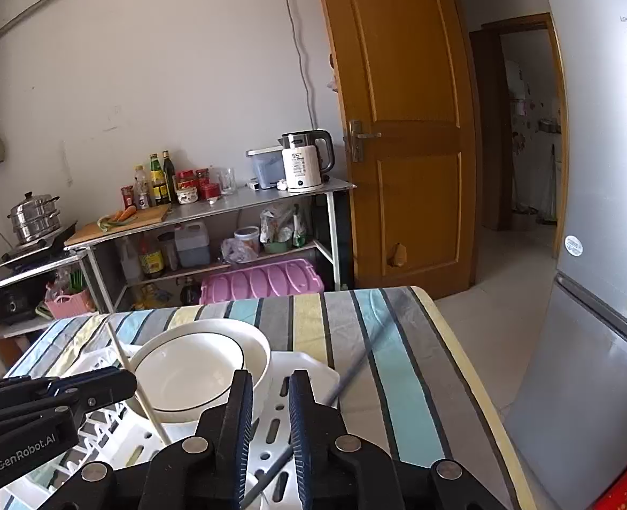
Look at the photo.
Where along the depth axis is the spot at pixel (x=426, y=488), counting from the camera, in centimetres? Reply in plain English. From the lens, the spot at pixel (x=426, y=488) is about 6.1cm away.
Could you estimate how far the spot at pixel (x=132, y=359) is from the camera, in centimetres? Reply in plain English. The camera is separated from the spot at pixel (x=132, y=359) by 29.9cm.
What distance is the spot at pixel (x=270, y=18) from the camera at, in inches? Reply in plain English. The distance between the lens and the spot at pixel (x=270, y=18) is 54.9in.
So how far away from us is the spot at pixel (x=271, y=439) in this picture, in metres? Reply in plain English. Seen from the camera, the spot at pixel (x=271, y=439) lies at a depth of 0.284m.
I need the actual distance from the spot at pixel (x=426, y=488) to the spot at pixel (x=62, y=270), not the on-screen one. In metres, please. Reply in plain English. The segment joining the spot at pixel (x=426, y=488) and the spot at pixel (x=62, y=270) has a length of 1.506m.
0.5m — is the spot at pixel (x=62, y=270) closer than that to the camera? No
